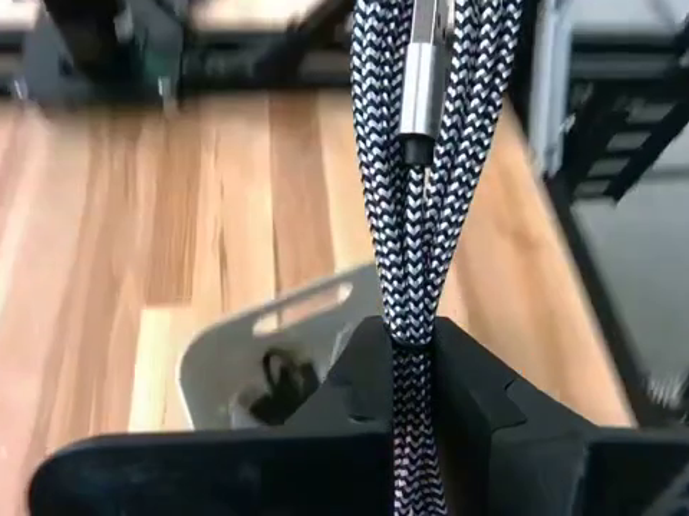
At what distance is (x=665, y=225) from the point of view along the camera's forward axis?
140.7 centimetres

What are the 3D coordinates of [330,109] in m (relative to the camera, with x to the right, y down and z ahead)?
(-0.011, -0.133, 0.418)

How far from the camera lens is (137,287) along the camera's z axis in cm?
32.7

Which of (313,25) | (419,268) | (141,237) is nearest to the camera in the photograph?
(419,268)

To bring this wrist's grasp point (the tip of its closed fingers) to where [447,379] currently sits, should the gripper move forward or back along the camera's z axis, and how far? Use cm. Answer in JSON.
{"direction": "back", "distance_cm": 3.1}

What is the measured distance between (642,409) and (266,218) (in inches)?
11.65

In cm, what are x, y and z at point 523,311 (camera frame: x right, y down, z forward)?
(12.9, 3.9, 32.5)

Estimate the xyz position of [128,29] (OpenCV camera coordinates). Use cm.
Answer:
(-17.3, -18.4, 38.5)

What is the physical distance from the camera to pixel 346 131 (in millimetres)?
406

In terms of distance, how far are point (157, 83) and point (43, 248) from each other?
16.0 centimetres

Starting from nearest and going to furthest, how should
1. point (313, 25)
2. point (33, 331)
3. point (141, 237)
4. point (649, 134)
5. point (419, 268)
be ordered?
point (419, 268) < point (33, 331) < point (141, 237) < point (313, 25) < point (649, 134)

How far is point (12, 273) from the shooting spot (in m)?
0.329

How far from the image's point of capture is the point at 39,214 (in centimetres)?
35.4

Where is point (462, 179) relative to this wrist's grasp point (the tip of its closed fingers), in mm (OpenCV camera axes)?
(4, -34, -24)

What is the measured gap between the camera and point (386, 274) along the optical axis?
89 millimetres

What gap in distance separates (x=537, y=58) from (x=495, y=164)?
0.092 m

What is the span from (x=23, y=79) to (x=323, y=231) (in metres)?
0.275

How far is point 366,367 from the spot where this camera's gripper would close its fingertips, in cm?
3.3

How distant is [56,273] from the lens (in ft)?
1.083

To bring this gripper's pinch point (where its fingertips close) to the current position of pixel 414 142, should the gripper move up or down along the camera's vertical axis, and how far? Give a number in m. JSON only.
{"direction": "up", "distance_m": 0.041}

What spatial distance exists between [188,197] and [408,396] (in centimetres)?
32.7

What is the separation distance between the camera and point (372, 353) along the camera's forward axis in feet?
0.275

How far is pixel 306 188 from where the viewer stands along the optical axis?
373mm

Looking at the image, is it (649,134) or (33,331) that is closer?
(33,331)

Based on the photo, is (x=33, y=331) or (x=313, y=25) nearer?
(x=33, y=331)

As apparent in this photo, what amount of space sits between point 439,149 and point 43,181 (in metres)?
0.378

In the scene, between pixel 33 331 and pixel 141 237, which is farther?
pixel 141 237
